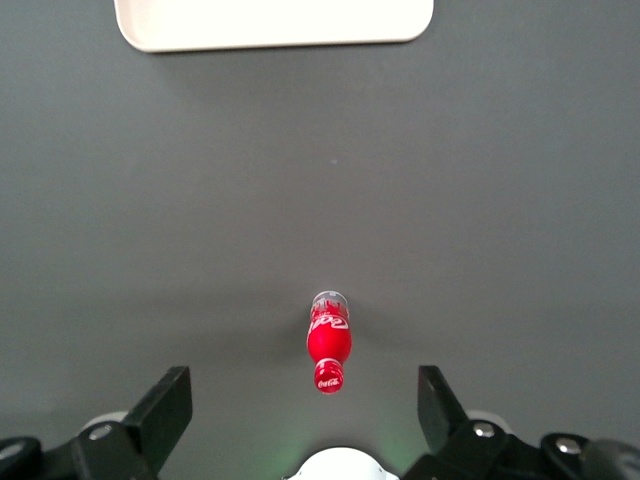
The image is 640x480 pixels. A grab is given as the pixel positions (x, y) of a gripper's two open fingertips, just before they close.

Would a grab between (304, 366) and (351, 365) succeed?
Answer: Yes

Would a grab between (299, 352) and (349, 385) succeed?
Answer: Yes

